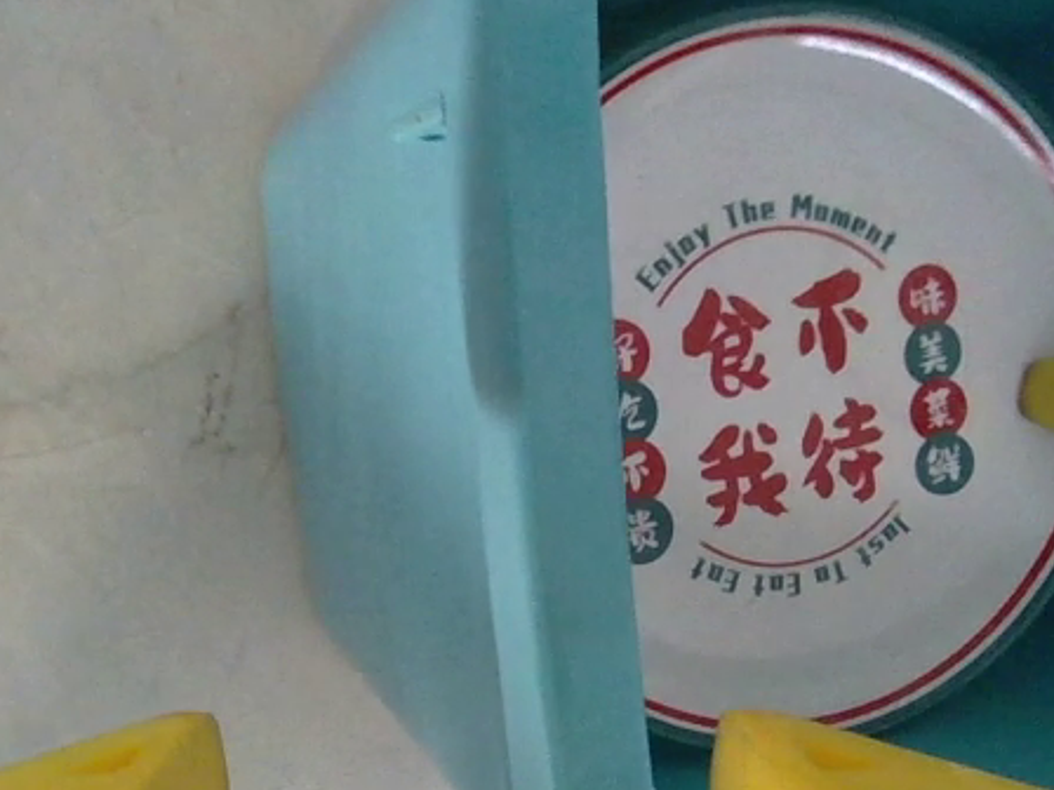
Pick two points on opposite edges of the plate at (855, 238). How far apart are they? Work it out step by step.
Real span ≈ 17.6 cm
Edge pixels: (846, 17), (884, 723)
Apparent span = √((884 − 846)² + (723 − 17)²) = 707 px
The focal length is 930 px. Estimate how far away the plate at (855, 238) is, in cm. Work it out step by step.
Depth = focal length × real span / apparent span = 930 × 17.6 / 707 = 23.2 cm
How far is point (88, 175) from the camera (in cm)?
24.4
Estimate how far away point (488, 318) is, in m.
0.10
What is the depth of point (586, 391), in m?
0.10
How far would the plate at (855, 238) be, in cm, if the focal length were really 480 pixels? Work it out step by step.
Depth = focal length × real span / apparent span = 480 × 17.6 / 707 = 11.9 cm
